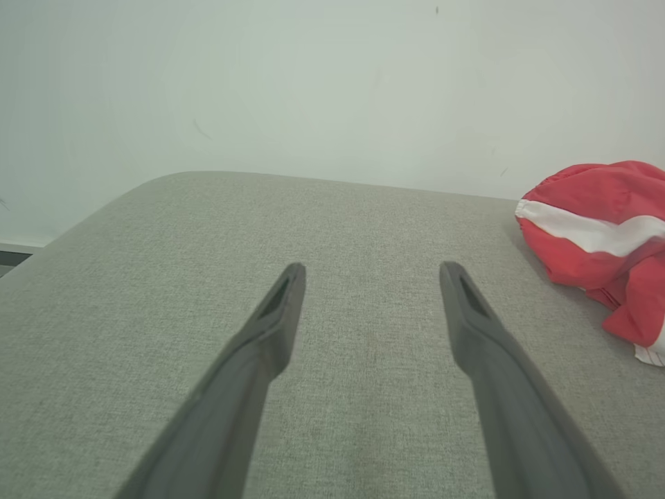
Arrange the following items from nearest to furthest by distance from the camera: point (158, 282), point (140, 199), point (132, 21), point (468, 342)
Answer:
point (468, 342), point (158, 282), point (140, 199), point (132, 21)

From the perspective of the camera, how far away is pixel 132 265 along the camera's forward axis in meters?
0.30

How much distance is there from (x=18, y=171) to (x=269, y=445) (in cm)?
83.7

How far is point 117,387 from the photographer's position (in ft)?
0.68

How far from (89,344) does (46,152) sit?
64.9cm

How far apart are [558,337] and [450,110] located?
1.544 ft

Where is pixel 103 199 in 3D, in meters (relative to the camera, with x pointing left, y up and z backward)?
(0.467, 0.101, -0.728)

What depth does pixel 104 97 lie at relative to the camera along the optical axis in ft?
2.06

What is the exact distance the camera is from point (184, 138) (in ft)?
2.14

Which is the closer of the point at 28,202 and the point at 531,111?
the point at 531,111

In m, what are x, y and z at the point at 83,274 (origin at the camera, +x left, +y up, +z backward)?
(0.205, -0.021, -0.292)

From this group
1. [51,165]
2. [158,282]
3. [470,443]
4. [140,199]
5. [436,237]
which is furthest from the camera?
[51,165]

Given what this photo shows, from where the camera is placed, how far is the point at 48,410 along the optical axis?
0.646 ft

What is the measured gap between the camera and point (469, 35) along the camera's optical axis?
52.9cm

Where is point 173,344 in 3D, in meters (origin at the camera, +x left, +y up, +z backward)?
(0.105, -0.063, -0.230)

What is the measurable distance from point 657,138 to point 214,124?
828 millimetres

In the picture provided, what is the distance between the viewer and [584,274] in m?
0.25

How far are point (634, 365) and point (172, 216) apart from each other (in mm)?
439

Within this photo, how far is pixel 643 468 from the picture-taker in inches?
6.56

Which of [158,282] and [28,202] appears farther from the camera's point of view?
[28,202]

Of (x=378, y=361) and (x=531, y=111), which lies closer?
(x=378, y=361)

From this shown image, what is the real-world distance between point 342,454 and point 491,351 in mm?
142

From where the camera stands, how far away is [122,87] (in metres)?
0.62
